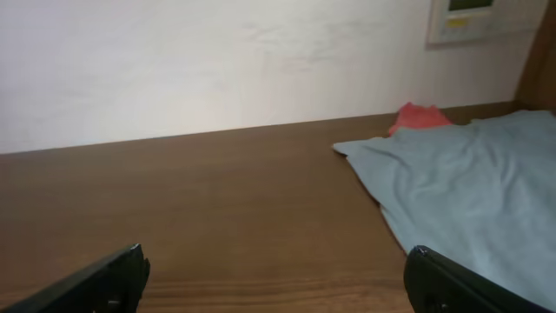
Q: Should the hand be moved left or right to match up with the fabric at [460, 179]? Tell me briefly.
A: Right, I think.
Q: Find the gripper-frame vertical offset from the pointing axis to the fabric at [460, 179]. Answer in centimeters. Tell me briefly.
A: Move 10.7 cm down.
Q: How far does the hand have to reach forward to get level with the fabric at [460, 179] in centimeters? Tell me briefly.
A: Close to 24.6 cm.
